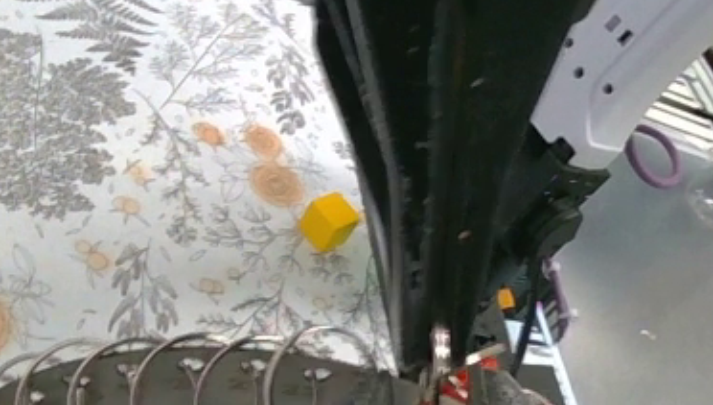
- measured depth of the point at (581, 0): 0.124m
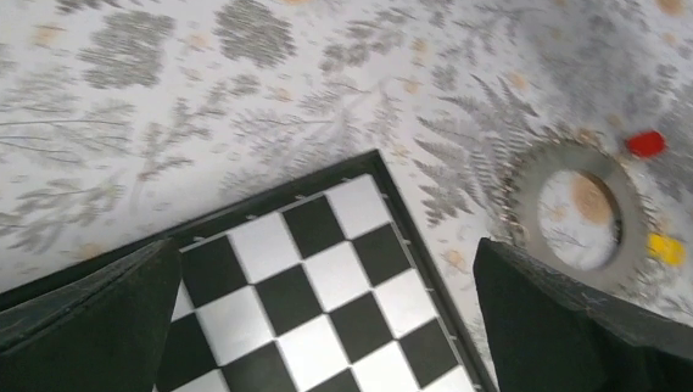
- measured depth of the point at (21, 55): 0.329m
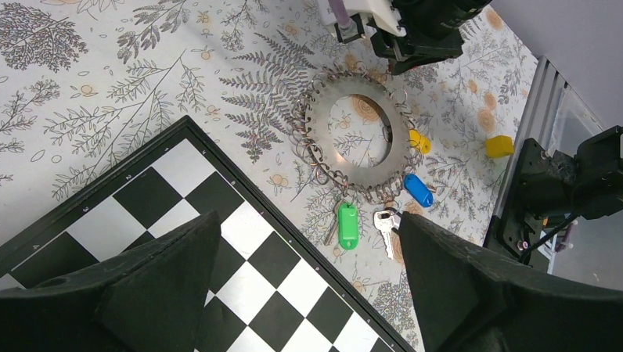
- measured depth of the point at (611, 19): 0.544m
